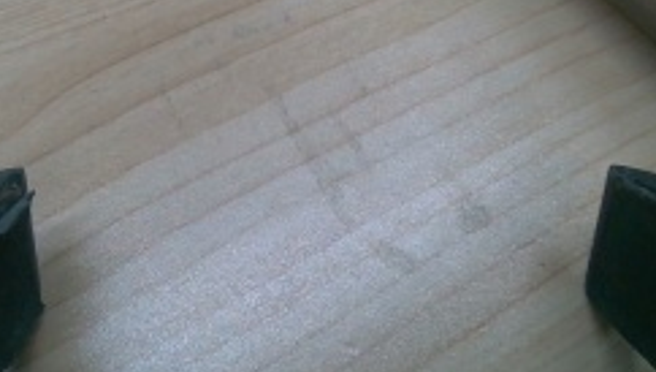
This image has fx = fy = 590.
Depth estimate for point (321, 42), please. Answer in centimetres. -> 12
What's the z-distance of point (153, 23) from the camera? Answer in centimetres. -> 12
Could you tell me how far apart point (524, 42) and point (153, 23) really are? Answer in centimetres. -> 8
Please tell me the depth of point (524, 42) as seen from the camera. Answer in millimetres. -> 126
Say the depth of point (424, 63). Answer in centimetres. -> 12
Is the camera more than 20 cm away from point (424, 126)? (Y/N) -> N
